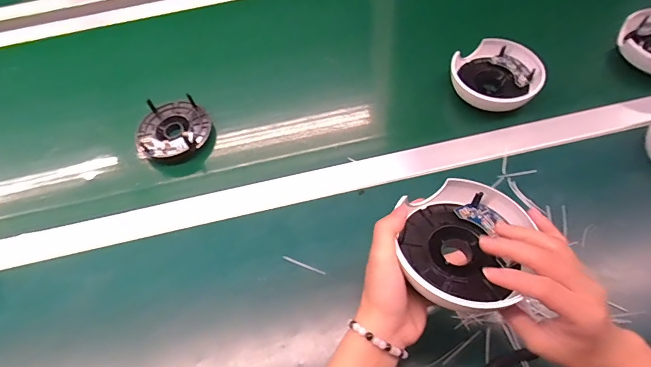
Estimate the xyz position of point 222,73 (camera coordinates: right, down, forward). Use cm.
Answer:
(-31.9, -34.0, 118.0)

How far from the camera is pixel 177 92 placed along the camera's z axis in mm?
1173

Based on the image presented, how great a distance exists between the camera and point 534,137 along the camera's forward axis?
1.719 ft

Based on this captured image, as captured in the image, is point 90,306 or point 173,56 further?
point 173,56

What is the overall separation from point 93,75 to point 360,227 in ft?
3.17

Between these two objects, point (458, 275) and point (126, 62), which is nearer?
point (458, 275)

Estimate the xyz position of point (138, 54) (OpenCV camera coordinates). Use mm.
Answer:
(-520, -359, 1064)

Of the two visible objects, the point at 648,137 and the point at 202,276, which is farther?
the point at 648,137

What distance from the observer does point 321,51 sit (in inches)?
43.56

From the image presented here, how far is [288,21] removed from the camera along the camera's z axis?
1.04 metres

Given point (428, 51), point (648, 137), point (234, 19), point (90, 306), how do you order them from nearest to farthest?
point (90, 306) → point (648, 137) → point (428, 51) → point (234, 19)

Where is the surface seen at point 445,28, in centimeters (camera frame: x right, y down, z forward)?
(25.7, -33.0, 81.8)

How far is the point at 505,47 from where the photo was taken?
0.55m

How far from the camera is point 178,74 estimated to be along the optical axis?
3.730 feet

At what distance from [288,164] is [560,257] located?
1.271 ft

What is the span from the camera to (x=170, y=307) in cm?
42.6

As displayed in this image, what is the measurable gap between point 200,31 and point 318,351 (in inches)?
37.66

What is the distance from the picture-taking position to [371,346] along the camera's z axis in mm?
279

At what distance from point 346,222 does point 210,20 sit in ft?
2.76

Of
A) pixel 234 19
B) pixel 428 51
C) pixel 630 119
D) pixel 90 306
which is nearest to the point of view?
pixel 90 306

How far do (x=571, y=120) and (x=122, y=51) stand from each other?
107.1 cm

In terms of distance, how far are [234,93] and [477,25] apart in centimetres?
77.9

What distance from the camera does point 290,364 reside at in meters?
0.39
